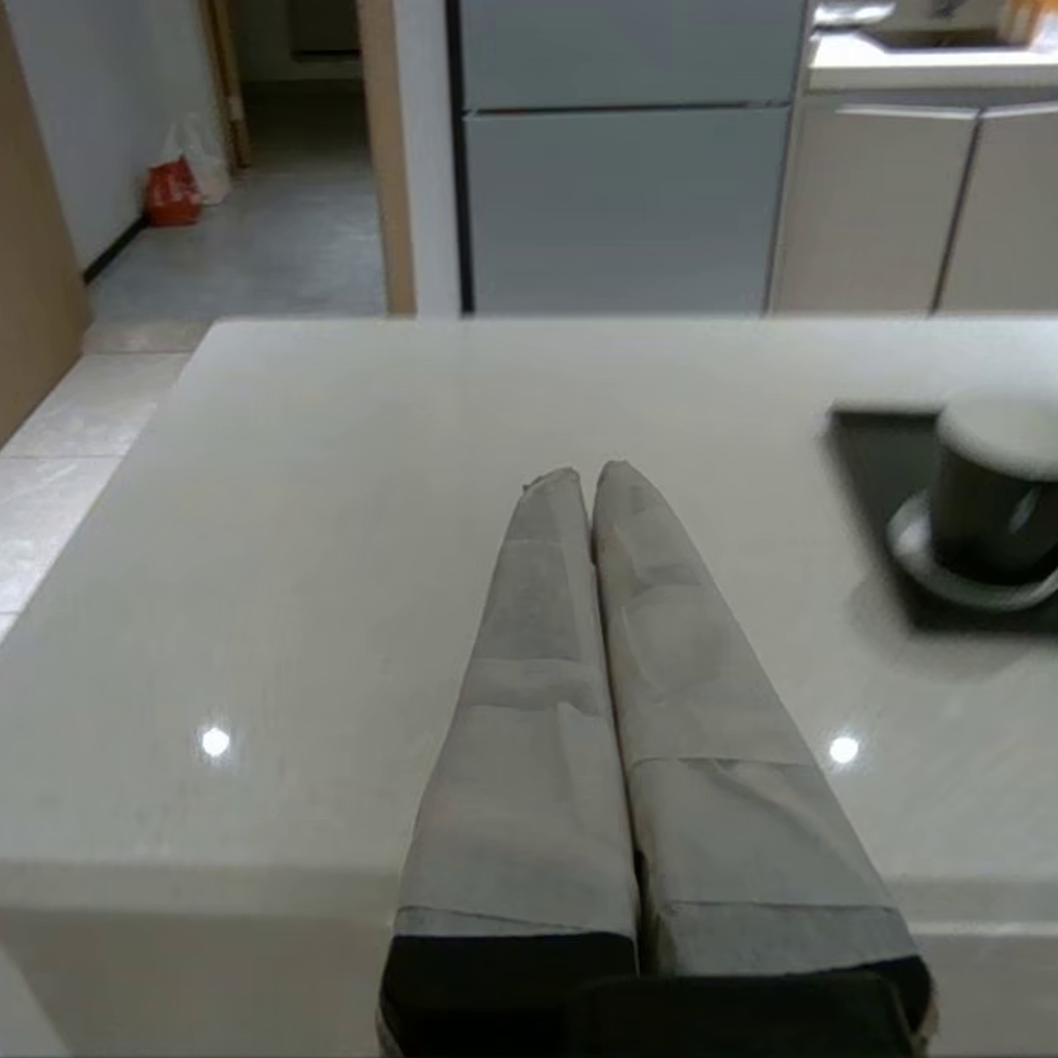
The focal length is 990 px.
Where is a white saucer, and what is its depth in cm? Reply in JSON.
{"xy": [910, 535], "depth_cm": 59.0}
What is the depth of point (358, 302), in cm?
300.5
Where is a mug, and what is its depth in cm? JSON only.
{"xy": [1031, 457], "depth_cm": 50.2}
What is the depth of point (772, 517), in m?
0.642
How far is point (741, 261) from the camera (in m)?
1.983
